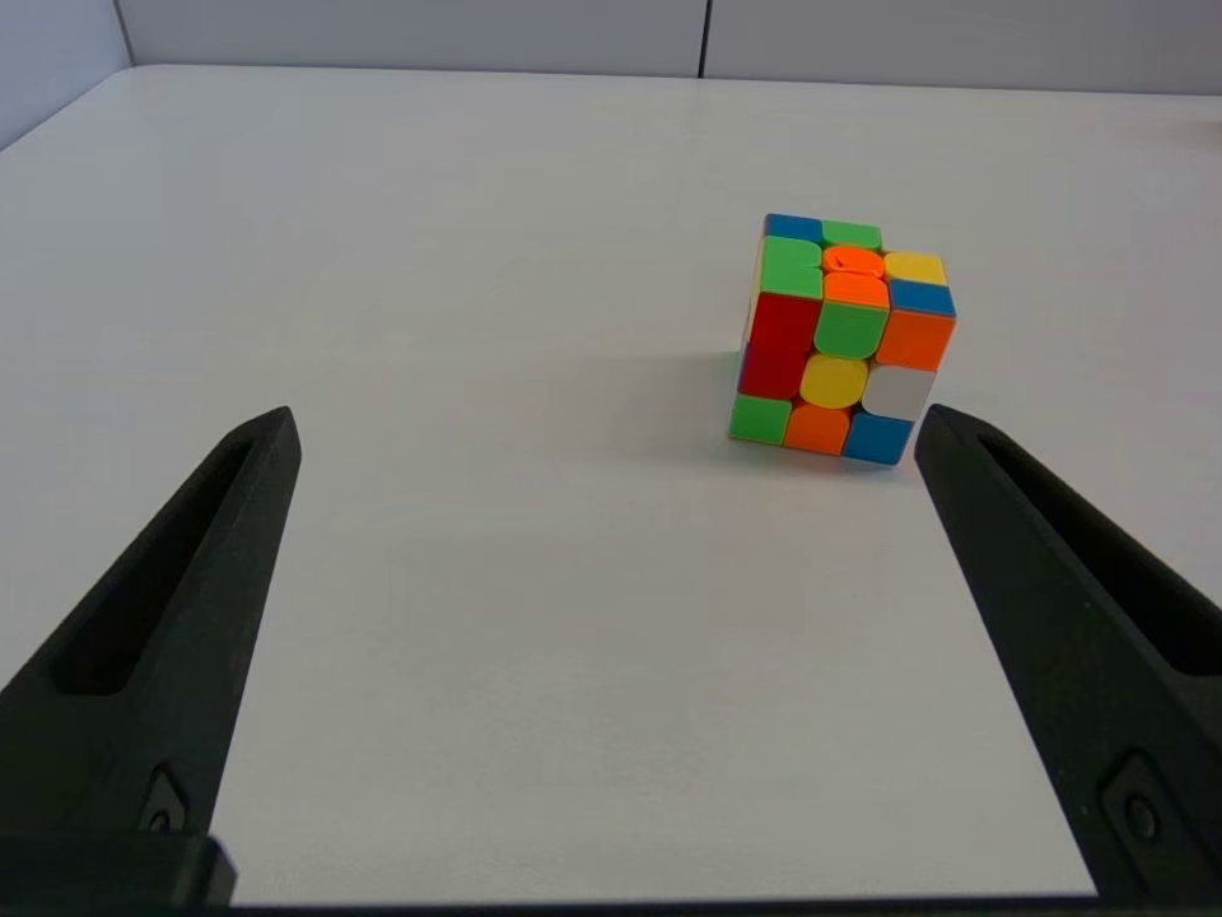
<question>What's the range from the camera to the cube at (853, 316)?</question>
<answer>about 0.232m</answer>
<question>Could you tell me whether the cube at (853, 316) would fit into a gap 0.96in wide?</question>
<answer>no</answer>
